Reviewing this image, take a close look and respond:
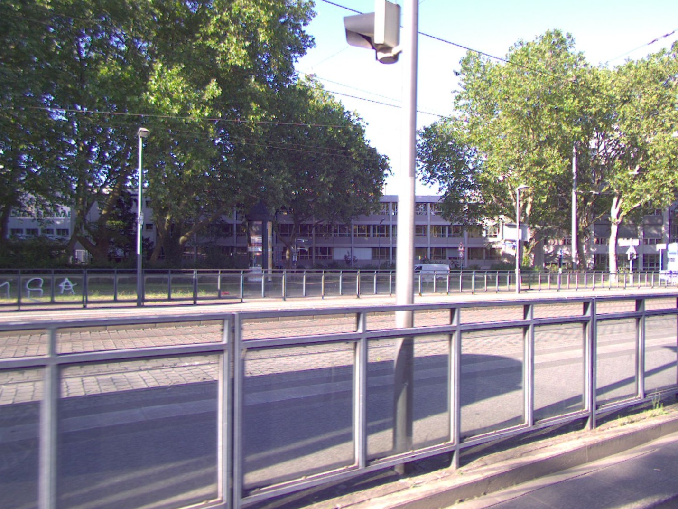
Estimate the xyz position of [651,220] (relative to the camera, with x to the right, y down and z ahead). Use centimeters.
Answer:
(4442, -470, 6808)

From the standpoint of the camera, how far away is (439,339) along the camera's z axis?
29.9 ft

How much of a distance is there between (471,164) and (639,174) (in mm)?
14821

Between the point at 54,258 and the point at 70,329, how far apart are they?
19007 millimetres

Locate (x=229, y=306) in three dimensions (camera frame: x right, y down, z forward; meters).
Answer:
(-2.63, 1.22, 11.18)

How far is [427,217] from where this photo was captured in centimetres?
6763

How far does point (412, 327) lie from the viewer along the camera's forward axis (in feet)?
34.4

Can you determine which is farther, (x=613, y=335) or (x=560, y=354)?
(x=613, y=335)

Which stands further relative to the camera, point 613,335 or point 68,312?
point 68,312

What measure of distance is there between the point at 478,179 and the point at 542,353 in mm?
39813

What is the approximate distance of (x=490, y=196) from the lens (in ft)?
161

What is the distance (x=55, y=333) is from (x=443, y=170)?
4535 cm

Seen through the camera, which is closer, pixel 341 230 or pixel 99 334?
pixel 99 334

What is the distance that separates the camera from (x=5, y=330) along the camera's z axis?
873 centimetres

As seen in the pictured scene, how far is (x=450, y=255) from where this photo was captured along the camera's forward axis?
6810cm

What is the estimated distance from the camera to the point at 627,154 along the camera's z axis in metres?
49.5

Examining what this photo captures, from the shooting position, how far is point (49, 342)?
8.09m

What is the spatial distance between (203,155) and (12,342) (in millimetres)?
16120

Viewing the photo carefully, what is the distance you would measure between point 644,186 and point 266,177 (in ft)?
111

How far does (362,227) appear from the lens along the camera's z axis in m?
70.7

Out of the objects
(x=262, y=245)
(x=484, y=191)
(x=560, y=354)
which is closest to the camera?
(x=560, y=354)

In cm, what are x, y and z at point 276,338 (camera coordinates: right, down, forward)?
(-120, 156, 893)

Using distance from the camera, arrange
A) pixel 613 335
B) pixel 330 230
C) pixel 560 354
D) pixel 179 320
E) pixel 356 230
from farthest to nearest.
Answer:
1. pixel 356 230
2. pixel 330 230
3. pixel 179 320
4. pixel 613 335
5. pixel 560 354
